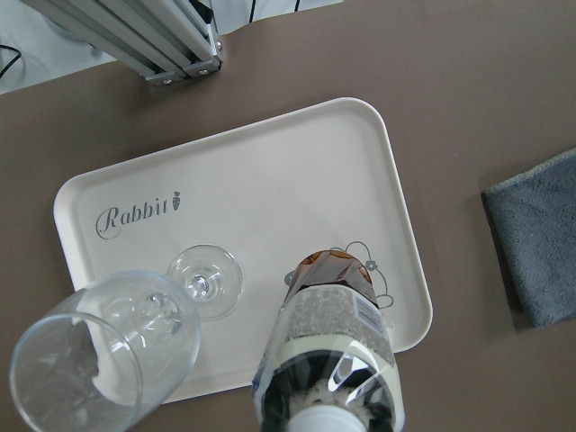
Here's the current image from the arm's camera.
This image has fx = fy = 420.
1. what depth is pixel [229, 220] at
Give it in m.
0.373 m
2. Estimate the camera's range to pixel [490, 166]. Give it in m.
0.351 m
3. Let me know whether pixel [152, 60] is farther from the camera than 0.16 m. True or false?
true
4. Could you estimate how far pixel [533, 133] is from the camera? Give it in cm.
34.6 cm
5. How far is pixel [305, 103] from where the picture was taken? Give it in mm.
362 mm
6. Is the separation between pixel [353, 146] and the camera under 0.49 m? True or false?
true
